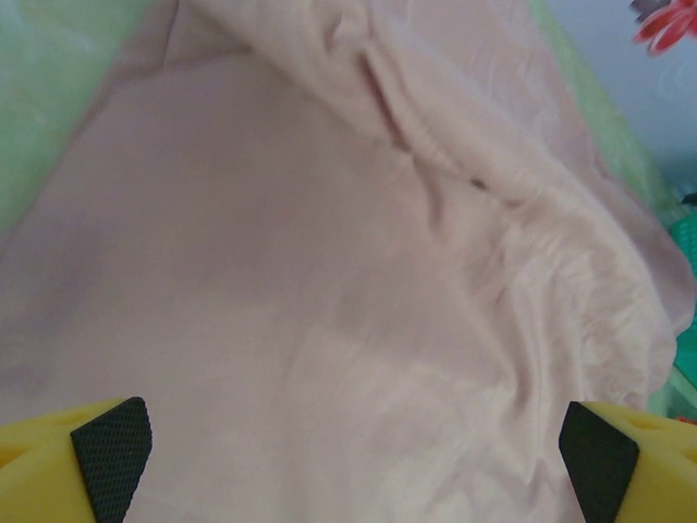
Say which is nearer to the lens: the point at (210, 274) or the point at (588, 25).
point at (210, 274)

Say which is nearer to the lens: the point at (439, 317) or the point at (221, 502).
point at (221, 502)

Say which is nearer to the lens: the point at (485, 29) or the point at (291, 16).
point at (291, 16)

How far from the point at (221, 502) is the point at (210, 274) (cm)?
10

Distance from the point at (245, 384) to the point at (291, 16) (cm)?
20

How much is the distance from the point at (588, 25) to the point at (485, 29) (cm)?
17

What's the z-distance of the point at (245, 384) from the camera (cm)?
19

